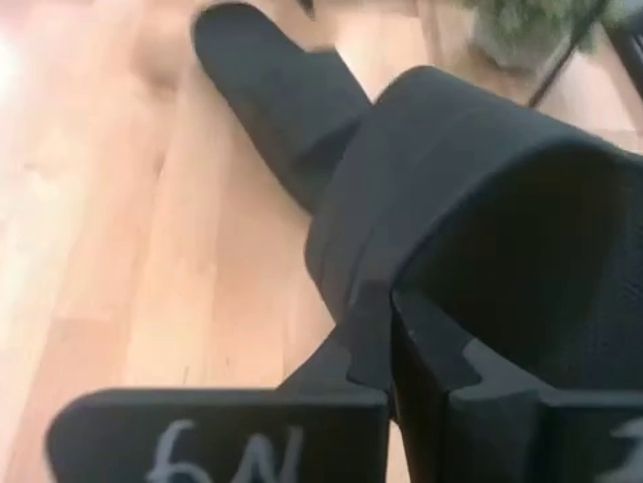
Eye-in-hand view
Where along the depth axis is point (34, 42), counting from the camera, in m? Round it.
0.38 metres.

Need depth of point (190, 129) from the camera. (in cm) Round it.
35 centimetres.

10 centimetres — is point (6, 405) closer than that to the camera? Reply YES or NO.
NO.

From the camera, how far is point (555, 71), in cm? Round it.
30 centimetres.

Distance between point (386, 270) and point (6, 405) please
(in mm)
247 millimetres.

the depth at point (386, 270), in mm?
106 millimetres.

